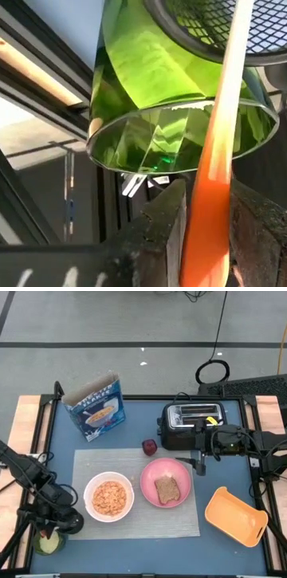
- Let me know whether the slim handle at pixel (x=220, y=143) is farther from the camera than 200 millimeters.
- no
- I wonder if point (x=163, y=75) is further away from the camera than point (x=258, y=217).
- yes
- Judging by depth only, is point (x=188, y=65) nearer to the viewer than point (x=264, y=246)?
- no
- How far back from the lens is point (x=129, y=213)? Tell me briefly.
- Point (x=129, y=213) sits about 252 millimeters away.
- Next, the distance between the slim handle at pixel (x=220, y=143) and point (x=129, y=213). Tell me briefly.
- It's about 186 millimeters.
